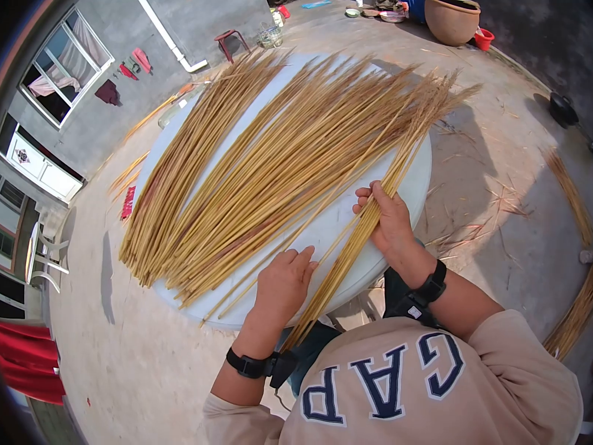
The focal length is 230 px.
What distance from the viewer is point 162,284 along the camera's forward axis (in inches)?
18.12

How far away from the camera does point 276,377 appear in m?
0.294

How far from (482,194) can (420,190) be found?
1.011 metres

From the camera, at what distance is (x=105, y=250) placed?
5.135 feet

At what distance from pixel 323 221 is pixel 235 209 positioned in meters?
0.180

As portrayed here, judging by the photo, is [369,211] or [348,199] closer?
[369,211]

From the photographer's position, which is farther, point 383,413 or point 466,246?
point 466,246

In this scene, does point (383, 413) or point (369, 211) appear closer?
point (383, 413)

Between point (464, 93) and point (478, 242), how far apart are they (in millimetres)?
816

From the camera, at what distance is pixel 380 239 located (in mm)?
347

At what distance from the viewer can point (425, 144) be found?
413mm

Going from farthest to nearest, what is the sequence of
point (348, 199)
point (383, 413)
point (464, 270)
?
point (464, 270) → point (348, 199) → point (383, 413)

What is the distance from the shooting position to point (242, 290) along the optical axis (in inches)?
15.97

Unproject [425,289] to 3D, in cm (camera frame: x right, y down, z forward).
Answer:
(19.6, 10.5, 29.9)

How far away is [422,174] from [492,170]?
1.129 m

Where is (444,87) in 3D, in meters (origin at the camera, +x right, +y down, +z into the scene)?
(0.320, -0.300, 0.358)

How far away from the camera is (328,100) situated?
0.504 m

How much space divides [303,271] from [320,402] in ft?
0.616

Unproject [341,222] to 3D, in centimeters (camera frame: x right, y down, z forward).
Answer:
(8.2, 0.1, 40.9)

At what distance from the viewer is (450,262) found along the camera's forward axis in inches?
33.63

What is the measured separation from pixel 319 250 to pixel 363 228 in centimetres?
8.9

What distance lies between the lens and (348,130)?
451 mm

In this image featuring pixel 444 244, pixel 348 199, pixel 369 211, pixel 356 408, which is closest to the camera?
pixel 356 408
